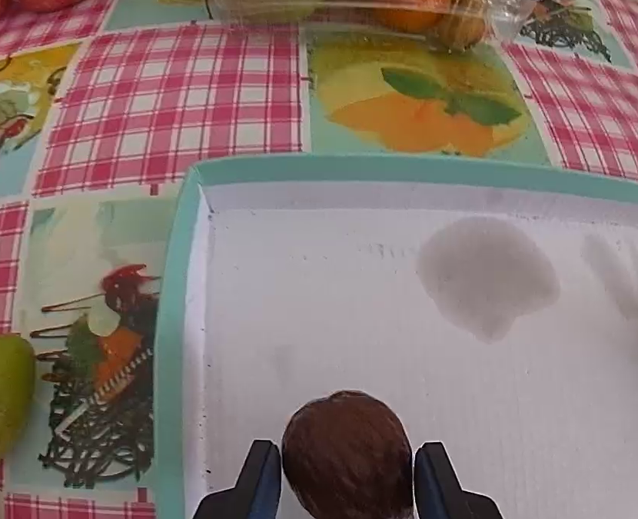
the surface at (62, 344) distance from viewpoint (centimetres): 16.2
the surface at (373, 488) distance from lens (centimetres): 10.0
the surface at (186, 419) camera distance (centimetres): 13.8
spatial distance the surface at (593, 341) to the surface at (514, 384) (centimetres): 4.3
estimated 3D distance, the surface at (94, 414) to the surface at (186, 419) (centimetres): 4.3
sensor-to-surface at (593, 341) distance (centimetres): 16.8
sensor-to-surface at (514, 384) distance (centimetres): 15.9
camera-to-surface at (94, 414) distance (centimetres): 15.2
